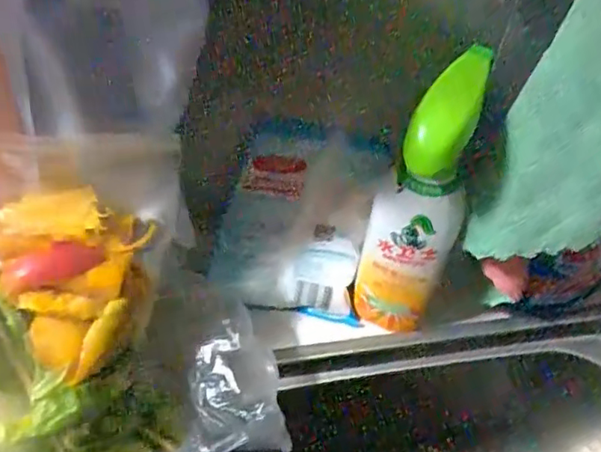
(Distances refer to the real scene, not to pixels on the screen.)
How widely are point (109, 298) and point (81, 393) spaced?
60 millimetres

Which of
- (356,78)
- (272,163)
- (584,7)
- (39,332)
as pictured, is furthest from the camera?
(272,163)

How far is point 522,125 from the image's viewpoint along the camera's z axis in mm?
359

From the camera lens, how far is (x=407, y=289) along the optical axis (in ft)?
1.460

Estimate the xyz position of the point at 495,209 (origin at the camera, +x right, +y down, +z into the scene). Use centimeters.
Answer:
(13.0, -1.1, 38.2)

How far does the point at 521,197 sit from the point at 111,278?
0.890 feet

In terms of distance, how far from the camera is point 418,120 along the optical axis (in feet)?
1.123

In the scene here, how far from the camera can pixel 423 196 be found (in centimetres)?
37.3

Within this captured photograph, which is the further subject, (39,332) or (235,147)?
(235,147)

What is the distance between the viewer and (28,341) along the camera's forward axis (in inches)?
13.74

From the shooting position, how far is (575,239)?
0.385 meters

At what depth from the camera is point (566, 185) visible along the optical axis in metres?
0.365

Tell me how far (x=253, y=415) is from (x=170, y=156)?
0.610 feet

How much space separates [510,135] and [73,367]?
1.019ft

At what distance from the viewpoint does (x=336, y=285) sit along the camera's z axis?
0.482 meters

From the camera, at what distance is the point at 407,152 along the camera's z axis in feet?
1.133

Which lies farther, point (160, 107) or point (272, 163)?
point (272, 163)

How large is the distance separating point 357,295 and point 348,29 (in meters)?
0.230

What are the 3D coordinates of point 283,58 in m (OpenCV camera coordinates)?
(-0.009, -0.094, 0.320)

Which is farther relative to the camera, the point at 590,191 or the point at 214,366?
the point at 214,366

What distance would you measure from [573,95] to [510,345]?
0.239m

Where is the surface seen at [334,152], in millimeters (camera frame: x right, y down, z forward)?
(27, -59, 459)

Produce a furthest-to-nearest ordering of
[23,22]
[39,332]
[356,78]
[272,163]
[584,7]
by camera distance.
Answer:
[272,163] > [356,78] > [39,332] > [584,7] > [23,22]
